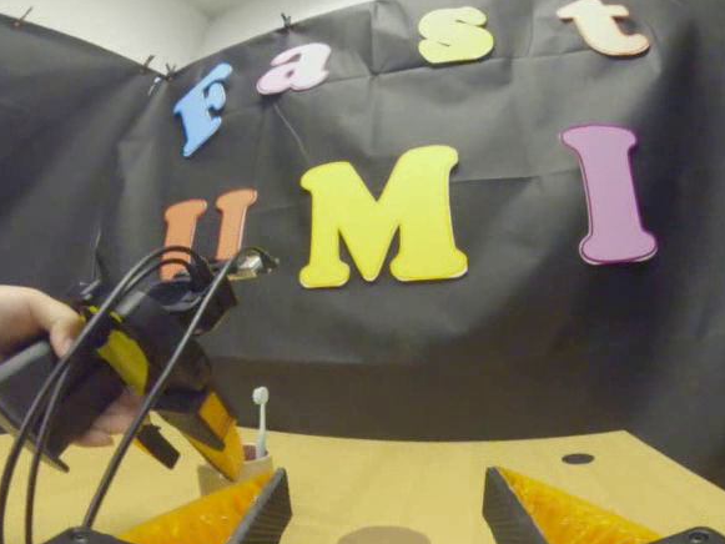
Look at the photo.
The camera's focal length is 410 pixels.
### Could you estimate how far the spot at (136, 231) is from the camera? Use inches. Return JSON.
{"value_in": 43.6}

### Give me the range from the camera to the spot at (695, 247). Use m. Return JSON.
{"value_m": 0.552}

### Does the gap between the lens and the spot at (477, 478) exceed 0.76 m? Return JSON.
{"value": false}

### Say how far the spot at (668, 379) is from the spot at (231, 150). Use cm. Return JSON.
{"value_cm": 123.8}

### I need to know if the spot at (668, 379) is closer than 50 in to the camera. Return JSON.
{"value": true}

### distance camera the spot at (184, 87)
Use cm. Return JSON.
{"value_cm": 122.5}

